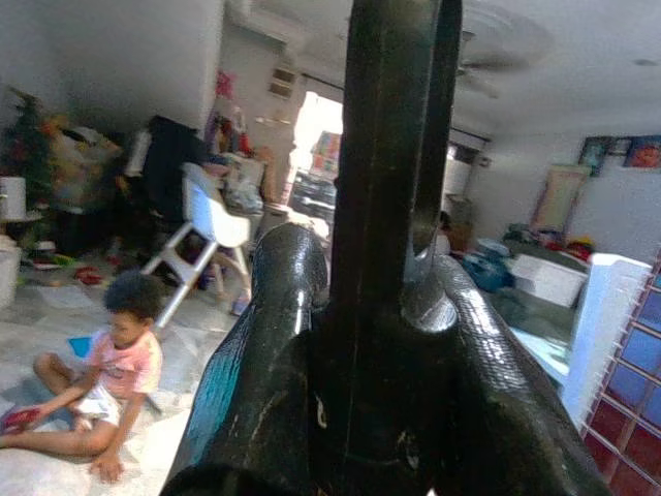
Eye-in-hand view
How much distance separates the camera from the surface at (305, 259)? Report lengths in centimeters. The surface at (305, 259) sits about 8.0 cm away.
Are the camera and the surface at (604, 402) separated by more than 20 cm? yes
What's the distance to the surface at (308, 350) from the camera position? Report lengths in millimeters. I'd say 62 mm.
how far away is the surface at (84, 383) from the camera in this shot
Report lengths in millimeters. I'd estimate 1285 mm.
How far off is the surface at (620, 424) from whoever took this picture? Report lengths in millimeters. Looks like 503 mm.
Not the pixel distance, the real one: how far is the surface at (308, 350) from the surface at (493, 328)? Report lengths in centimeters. It comes to 2.8 cm.
